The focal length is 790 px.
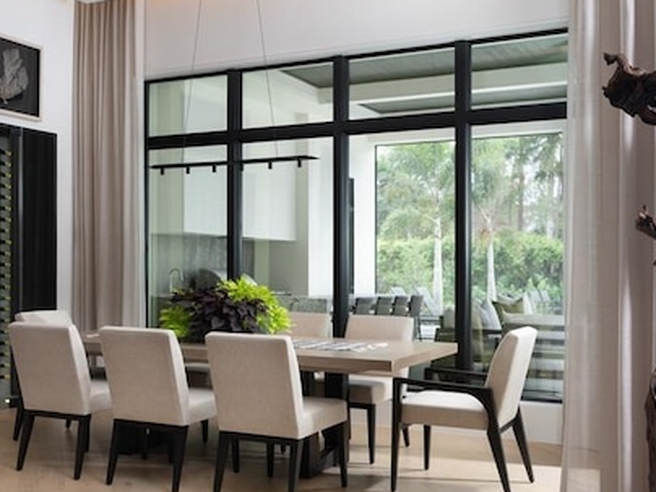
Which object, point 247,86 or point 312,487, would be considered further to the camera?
point 247,86

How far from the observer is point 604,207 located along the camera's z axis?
243 centimetres

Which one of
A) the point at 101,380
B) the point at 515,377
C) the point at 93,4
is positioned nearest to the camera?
the point at 515,377

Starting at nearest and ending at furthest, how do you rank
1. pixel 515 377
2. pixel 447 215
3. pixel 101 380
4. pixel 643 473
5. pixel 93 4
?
pixel 643 473, pixel 515 377, pixel 101 380, pixel 447 215, pixel 93 4

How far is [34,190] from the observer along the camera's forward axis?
21.5 feet

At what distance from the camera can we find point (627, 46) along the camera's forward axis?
2.41 meters

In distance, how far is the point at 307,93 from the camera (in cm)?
626

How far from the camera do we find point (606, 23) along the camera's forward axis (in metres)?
2.49

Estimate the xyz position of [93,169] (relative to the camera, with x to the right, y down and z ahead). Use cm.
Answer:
(-207, -67, 696)

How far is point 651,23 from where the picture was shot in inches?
95.1

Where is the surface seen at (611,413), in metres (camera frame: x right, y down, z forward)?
(0.87, 0.52, 2.45)

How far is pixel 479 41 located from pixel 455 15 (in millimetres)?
247

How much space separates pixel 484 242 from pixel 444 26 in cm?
153

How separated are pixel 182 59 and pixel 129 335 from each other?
3455 mm

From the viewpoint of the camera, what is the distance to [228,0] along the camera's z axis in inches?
254

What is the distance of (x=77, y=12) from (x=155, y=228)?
2.01 m

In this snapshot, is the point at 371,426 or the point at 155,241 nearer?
the point at 371,426

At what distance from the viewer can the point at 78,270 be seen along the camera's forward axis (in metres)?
6.93

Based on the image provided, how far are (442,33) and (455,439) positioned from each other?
110 inches

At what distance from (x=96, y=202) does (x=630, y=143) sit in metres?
5.42

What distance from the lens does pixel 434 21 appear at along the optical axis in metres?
5.60

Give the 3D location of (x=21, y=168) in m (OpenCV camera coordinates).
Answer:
(-2.50, -0.64, 6.42)

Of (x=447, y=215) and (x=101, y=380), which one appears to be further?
(x=447, y=215)
